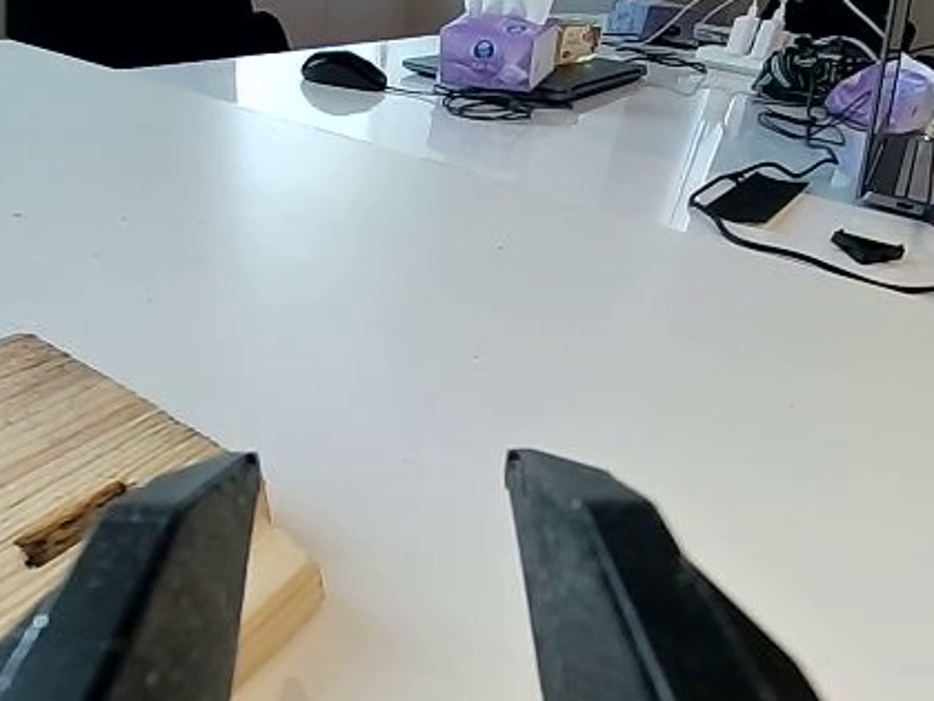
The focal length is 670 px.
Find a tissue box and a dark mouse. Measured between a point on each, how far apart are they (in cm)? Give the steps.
Tissue box: at (488, 52), depth ≈ 76.3 cm
Dark mouse: at (328, 67), depth ≈ 77.8 cm
Difference in the image plane ≈ 18.2 cm
Depth difference = 77.8 - 76.3 = 1.5 cm
Distance = sqrt(difference in the image plane^2 + depth difference^2) = sqrt(18.2^2 + 1.5^2) = 18.3 cm
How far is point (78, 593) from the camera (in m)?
0.063
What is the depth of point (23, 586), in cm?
15.2
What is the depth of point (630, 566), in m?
0.066
